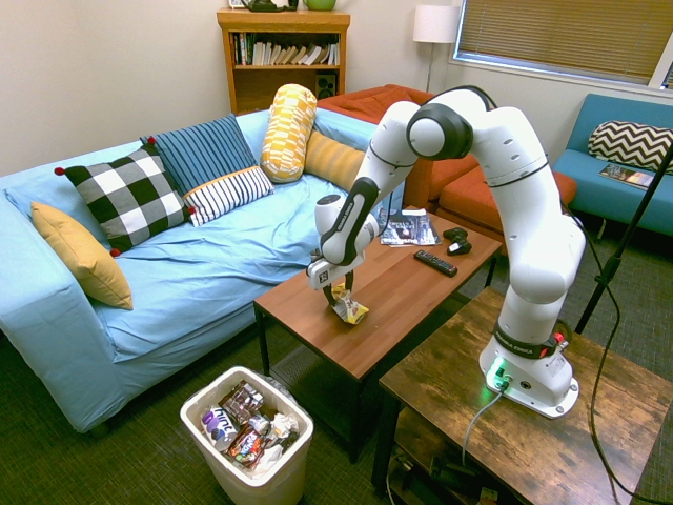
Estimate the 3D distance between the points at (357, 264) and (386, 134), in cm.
48.7
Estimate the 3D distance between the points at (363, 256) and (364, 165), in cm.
39.0
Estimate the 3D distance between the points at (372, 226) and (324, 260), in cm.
18.9
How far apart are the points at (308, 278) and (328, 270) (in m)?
0.06
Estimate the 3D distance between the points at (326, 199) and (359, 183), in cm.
20.2
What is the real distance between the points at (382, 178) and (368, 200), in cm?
5.6
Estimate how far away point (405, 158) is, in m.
0.88
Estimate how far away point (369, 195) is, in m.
0.92
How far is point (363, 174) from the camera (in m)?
0.92
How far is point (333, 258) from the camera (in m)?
1.02
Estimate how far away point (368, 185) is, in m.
0.91
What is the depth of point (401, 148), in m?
0.86
